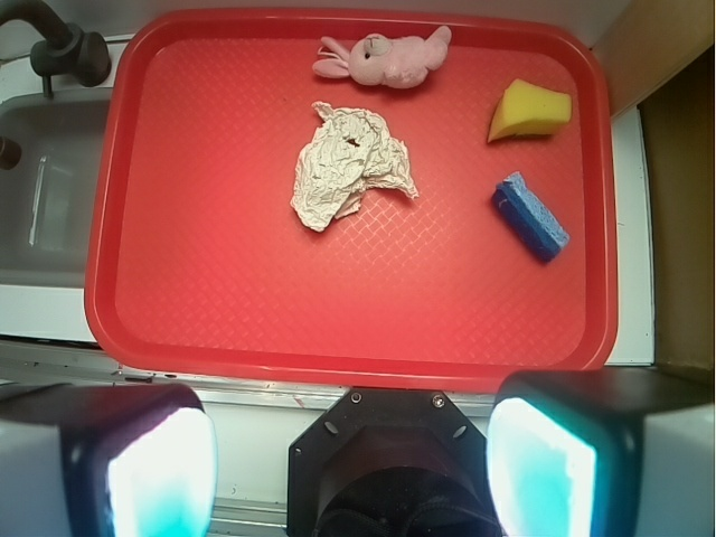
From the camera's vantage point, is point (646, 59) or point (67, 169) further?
point (67, 169)

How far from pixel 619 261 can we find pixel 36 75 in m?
0.53

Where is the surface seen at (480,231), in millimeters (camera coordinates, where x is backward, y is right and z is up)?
(-285, 109, 33)

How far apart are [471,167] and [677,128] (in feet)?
0.54

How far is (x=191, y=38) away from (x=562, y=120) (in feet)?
1.01

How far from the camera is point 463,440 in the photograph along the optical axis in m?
0.26

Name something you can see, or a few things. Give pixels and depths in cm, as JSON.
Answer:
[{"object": "bunny", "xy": [387, 58], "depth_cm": 27.2}, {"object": "cloth", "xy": [347, 166], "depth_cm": 26.1}, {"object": "green sponge", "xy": [529, 111], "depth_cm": 26.6}, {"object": "tray", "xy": [224, 324], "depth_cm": 28.0}, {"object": "blue sponge", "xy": [531, 216], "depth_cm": 26.1}]

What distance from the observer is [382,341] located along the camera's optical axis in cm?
27.7

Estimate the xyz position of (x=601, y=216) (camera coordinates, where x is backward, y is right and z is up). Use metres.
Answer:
(-0.275, 0.202, 0.045)

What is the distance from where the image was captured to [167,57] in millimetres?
300

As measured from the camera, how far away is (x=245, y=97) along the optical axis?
11.65 inches

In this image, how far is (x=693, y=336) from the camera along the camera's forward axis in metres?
0.24

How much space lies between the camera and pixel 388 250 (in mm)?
283

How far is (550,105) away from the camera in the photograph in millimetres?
267

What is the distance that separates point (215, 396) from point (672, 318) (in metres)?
0.36

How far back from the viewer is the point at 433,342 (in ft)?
0.91
